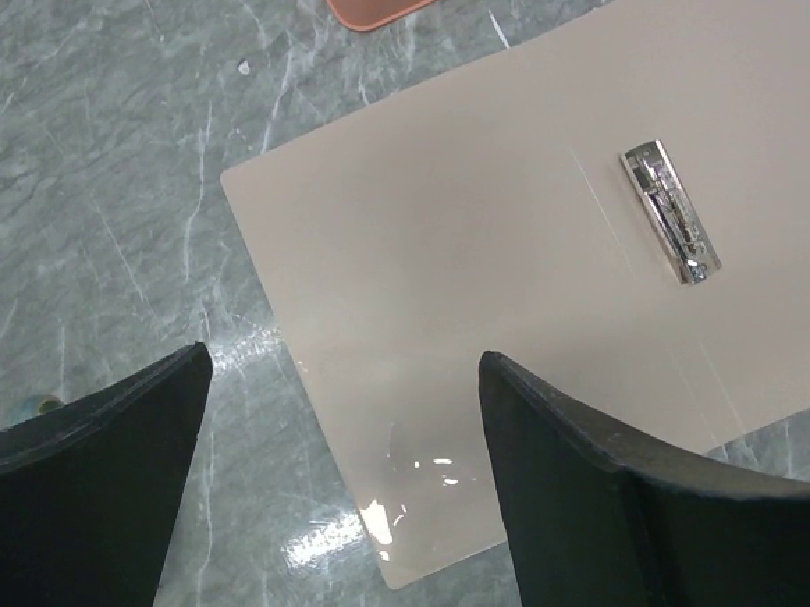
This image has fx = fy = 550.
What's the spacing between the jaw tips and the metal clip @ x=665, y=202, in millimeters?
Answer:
About 319 millimeters straight-line.
